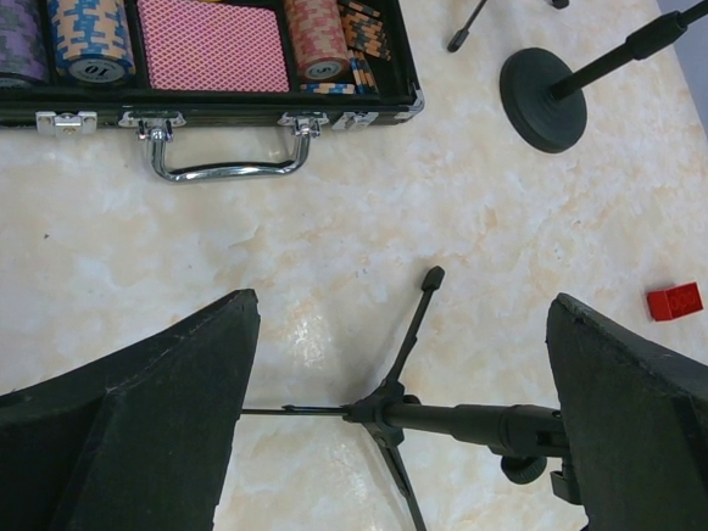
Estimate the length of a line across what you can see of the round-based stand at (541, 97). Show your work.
Actual size: about 10.9 cm
Opposite edges: (518, 51), (567, 149)
Apparent size = sqrt((567 - 518)^2 + (149 - 51)^2) = 110 px
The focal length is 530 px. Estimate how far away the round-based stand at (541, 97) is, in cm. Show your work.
Distance = focal length * actual size / apparent size = 530 * 10.9 / 110 = 52.5 cm
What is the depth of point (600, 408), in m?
0.11
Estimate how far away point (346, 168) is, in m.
0.40
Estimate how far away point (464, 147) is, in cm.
47.1
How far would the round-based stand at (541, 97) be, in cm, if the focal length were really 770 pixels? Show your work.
Distance = focal length * actual size / apparent size = 770 * 10.9 / 110 = 76.3 cm
